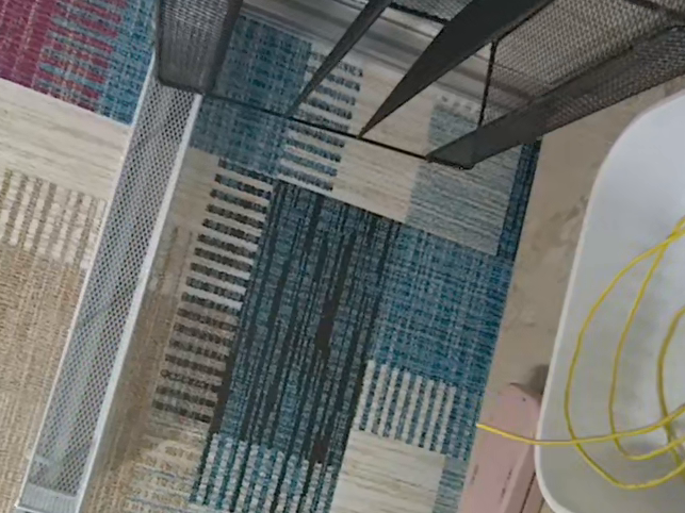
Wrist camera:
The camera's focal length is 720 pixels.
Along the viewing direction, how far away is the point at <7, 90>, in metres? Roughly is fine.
0.68
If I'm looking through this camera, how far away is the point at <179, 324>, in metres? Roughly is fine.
0.71
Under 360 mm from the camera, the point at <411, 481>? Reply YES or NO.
NO
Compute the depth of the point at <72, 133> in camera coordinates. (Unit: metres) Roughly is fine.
0.70
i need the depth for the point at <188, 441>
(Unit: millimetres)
698
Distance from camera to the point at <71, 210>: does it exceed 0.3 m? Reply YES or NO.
YES
